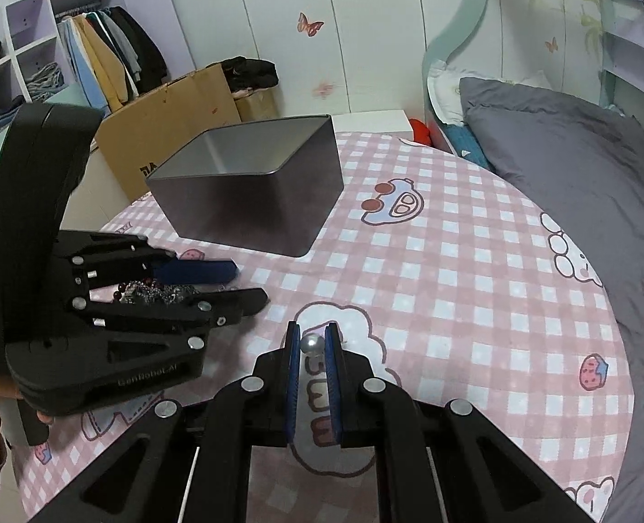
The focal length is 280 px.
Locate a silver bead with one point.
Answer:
(313, 343)

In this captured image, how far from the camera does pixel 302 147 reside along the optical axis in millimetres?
168

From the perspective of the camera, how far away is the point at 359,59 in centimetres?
105.6

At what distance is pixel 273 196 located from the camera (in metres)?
0.160

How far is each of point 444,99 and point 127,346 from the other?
1.266 metres

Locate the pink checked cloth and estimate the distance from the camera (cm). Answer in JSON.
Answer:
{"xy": [448, 283], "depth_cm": 15.8}

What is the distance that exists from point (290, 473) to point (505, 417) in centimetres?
10.5

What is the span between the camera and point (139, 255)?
14.2cm

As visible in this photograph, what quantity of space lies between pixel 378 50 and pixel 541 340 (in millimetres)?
1346

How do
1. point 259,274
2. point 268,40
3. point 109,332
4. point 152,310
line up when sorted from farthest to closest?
point 268,40, point 259,274, point 152,310, point 109,332

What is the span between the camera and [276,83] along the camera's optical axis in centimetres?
108.4

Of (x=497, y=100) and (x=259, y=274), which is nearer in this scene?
(x=259, y=274)

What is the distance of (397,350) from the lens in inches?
5.41

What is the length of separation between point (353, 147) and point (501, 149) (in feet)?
2.066

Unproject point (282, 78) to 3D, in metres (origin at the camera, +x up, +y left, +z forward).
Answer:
(0.897, 0.184, 1.162)

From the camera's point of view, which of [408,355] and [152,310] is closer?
[152,310]

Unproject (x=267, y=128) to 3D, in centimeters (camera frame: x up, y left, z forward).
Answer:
(10.8, 4.3, 20.8)

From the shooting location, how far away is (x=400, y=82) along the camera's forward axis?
1107 mm

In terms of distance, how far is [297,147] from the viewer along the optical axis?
0.166 meters
